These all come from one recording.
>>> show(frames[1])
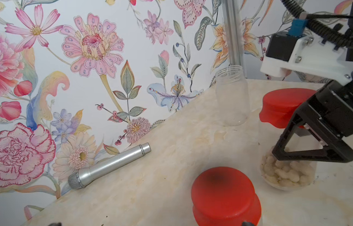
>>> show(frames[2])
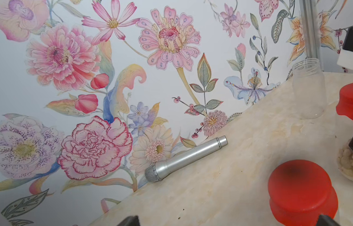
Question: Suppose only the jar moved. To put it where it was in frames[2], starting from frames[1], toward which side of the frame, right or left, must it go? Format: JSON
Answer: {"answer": "right"}

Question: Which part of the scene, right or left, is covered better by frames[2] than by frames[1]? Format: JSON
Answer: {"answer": "left"}

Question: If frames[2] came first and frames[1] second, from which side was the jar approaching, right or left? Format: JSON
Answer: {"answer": "right"}

